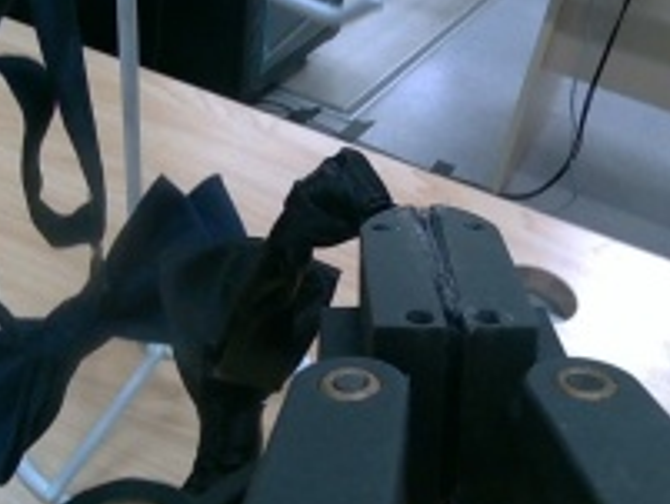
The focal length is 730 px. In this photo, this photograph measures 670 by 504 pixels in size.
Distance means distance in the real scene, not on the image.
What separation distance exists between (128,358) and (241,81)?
1.411 metres

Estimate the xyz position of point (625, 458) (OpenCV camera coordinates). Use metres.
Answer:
(0.024, 0.017, 0.060)

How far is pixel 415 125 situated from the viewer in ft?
6.197

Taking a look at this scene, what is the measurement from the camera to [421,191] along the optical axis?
48.6 cm

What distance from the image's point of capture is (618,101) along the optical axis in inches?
85.58

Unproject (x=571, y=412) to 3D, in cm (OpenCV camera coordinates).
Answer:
(2.2, 1.5, 6.7)

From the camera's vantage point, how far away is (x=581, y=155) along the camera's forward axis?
6.213 feet

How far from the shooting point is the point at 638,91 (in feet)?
4.682

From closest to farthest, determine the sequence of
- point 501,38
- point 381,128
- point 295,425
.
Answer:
point 295,425 → point 381,128 → point 501,38

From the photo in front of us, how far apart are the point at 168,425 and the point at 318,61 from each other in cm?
189.2

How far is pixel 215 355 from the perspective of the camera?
0.138 metres

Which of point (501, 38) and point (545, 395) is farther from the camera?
point (501, 38)

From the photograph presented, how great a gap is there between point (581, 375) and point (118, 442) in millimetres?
271

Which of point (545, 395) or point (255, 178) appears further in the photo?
point (255, 178)

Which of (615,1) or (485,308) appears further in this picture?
(615,1)

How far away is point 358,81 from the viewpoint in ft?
6.687

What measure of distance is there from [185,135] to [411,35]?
1976 mm

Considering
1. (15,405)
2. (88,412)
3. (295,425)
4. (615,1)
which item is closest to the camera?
(295,425)

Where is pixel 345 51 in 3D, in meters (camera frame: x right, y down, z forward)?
(0.034, -0.607, 2.183)

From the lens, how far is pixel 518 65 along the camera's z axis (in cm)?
227.7

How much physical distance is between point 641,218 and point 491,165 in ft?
1.248

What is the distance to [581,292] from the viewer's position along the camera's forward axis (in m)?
0.425

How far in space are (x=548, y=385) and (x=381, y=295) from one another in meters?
0.023
